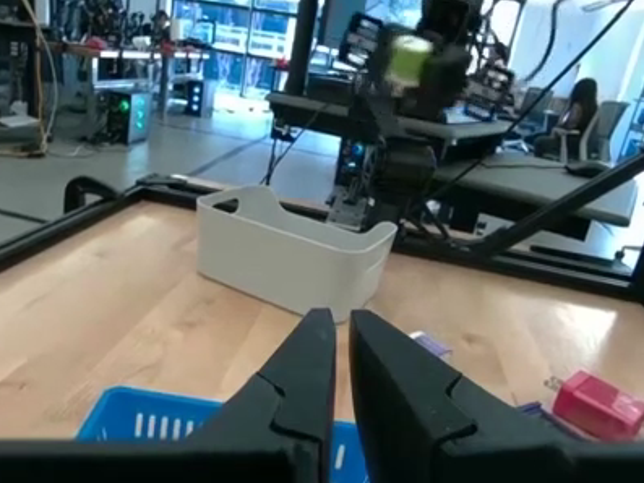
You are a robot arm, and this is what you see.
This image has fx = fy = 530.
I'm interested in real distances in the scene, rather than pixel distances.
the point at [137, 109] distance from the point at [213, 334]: 429 centimetres
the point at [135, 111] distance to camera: 431 centimetres
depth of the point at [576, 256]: 85 centimetres
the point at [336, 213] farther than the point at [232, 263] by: 26 centimetres
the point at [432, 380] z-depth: 7 centimetres
